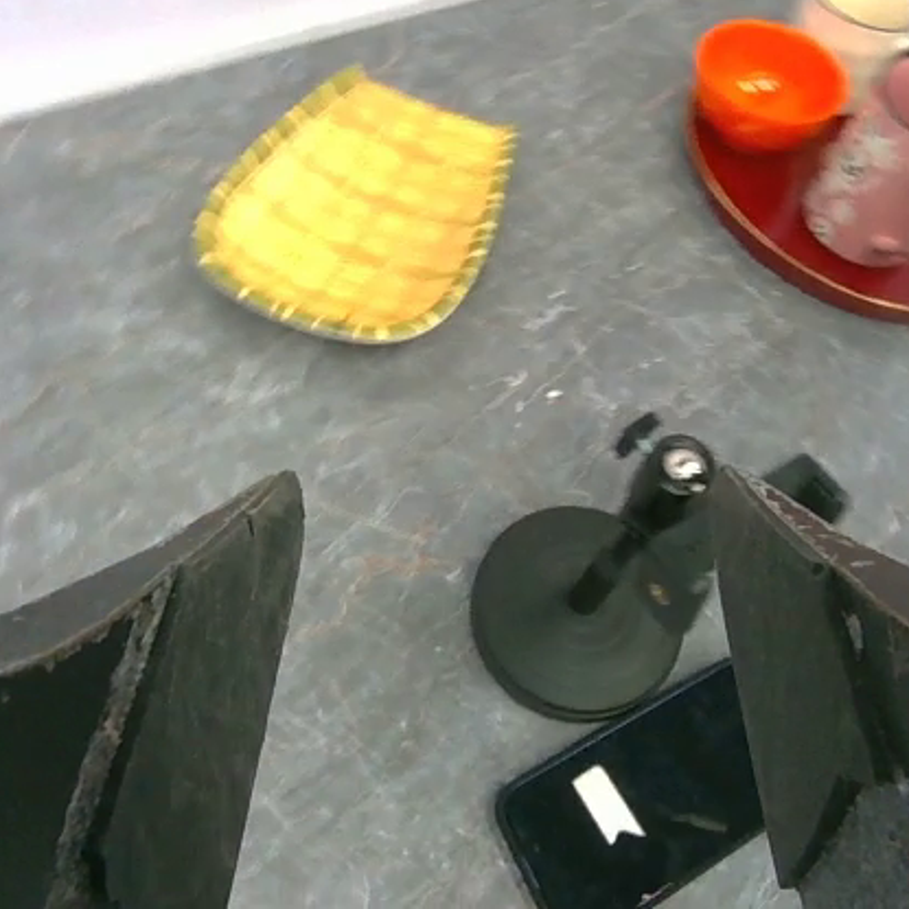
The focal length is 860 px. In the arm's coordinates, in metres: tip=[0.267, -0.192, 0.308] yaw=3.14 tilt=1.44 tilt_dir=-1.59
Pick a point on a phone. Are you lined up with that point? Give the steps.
Phone: pixel (638, 809)
Going straight down, the gripper lands at: (415, 766)
Gap right in the picture ~ 0.104 m
Gap up in the picture ~ -0.019 m
Picture right, in the arm's axes = (cos(yaw), sin(yaw)) = (cos(3.14), sin(3.14)) = (-1.000, 0.002)
Picture up, in the arm's axes = (-sin(yaw), cos(yaw)) = (-0.002, -1.000)
Move = gap right * picture right + gap up * picture up = 0.104 * (-1.000, 0.002) + (-0.019) * (-0.002, -1.000) = (-0.104, 0.019) m
Target = tip + move = (0.267, -0.192) + (-0.104, 0.019) = (0.163, -0.173) m
Distance to move = sqrt((-0.104)**2 + 0.019**2) = 0.106 m
Lined up (within 0.02 m)? 0.106 >= 0.02, so no
